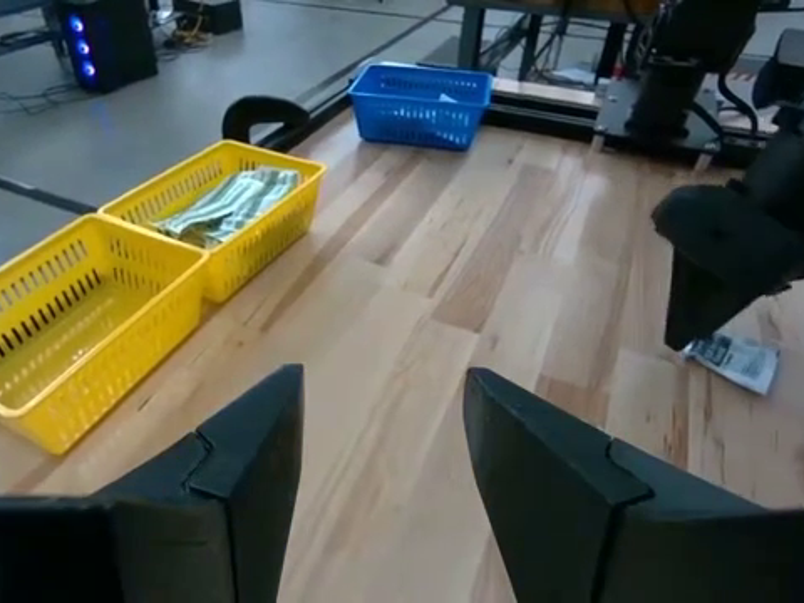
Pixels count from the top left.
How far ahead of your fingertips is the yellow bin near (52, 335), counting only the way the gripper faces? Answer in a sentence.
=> The gripper's remaining advance to be level with the yellow bin near (52, 335) is 24.9 centimetres.
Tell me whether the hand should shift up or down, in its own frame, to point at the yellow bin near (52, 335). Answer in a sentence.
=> In the gripper's own frame, pointing straight at the yellow bin near (52, 335) requires the gripper to move down.
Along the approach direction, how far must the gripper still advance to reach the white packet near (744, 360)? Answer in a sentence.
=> Measured along the approach axis, the fingertips are short of the white packet near (744, 360) by 23.0 centimetres.
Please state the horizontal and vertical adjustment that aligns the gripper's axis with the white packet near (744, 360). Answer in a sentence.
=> In gripper coordinates, pointing the fingers straight at the white packet near (744, 360) calls for a shift of 25.9 centimetres right and 10.1 centimetres down.
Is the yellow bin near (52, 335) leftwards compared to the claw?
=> yes
